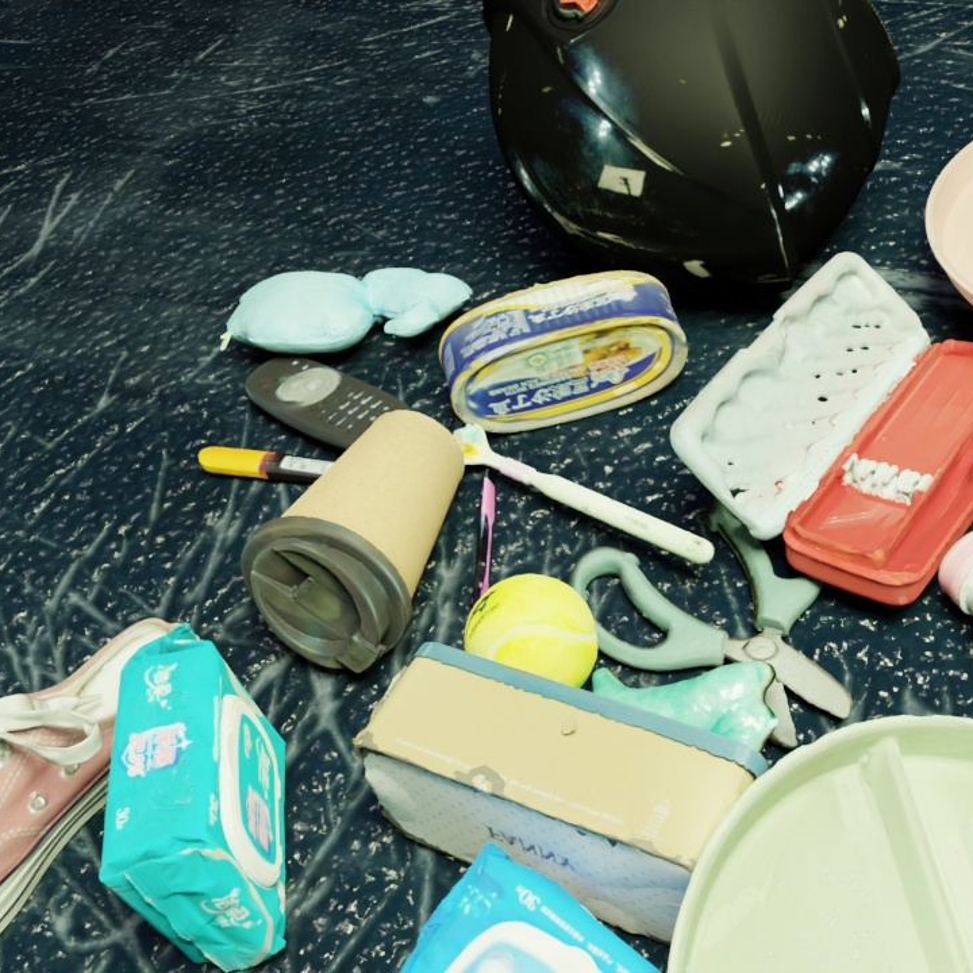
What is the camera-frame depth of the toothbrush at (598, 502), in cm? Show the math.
Edges: (454, 436), (708, 562)
Real span across the line of sight ≈ 15.7 cm
Span in pixels = sqrt((708 - 454)^2 + (562 - 436)^2) = 284 px
Focal length ≈ 1240 px
Distance = focal length * real span / span in pixels = 1240 * 15.7 / 284 = 68.5 cm
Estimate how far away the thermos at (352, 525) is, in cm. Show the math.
Edges: (271, 631), (462, 453)
Real span across the line of sight ≈ 14.1 cm
Span in pixels = sqrt((462 - 271)^2 + (631 - 453)^2) = 261 px
Distance = focal length * real span / span in pixels = 1240 * 14.1 / 261 = 67.0 cm
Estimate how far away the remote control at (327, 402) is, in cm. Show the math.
Edges: (245, 382), (407, 408)
Real span across the line of sight ≈ 10.5 cm
Span in pixels = sqrt((407 - 245)^2 + (408 - 382)^2) = 164 px
Distance = focal length * real span / span in pixels = 1240 * 10.5 / 164 = 79.4 cm
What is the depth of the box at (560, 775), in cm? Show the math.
Edges: (376, 704), (704, 846)
Real span across the line of sight ≈ 15.2 cm
Span in pixels = sqrt((704 - 376)^2 + (846 - 704)^2) = 357 px
Distance = focal length * real span / span in pixels = 1240 * 15.2 / 357 = 52.8 cm
